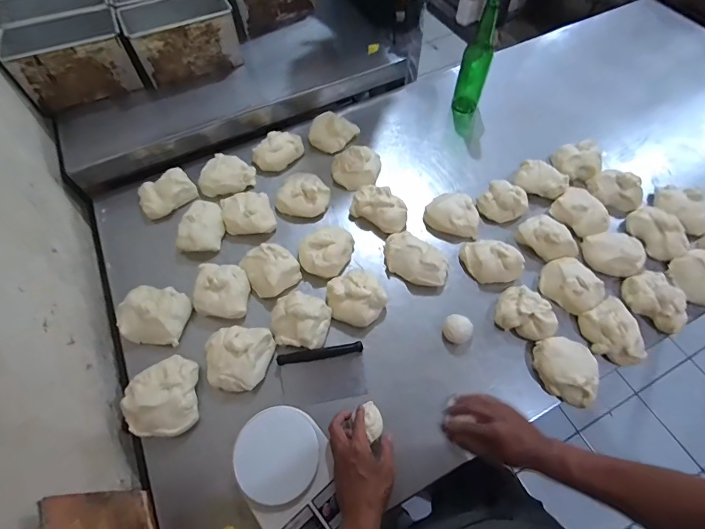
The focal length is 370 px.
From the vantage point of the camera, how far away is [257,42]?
1.122m

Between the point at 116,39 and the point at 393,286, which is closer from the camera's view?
the point at 393,286

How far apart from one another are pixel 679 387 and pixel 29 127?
2.330 metres

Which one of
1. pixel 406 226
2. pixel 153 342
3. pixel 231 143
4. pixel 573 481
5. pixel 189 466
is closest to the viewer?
pixel 573 481

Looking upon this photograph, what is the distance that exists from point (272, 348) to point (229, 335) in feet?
0.285

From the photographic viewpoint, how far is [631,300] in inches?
28.37

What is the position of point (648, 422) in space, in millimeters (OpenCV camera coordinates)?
(1164, 621, 1447)

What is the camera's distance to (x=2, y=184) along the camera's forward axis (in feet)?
2.075

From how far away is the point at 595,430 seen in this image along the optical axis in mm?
1424

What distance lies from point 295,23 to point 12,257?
101.4 cm

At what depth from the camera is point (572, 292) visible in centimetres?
71.8

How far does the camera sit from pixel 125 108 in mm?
986

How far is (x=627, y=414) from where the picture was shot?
57.32 inches

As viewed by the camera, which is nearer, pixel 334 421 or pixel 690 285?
pixel 334 421

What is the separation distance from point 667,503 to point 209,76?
4.185 ft

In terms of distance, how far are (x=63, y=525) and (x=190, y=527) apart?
0.233m

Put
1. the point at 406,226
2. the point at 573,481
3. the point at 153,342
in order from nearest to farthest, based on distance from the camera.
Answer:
the point at 573,481 < the point at 153,342 < the point at 406,226

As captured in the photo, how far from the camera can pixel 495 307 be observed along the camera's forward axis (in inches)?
28.87

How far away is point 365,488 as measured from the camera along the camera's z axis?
51.4 centimetres

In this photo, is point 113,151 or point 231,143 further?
point 231,143

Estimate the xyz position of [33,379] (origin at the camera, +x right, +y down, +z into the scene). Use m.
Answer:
(-0.474, 0.170, 0.546)

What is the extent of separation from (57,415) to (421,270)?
0.658 m

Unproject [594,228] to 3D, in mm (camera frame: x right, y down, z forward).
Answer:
(523, -77, 795)
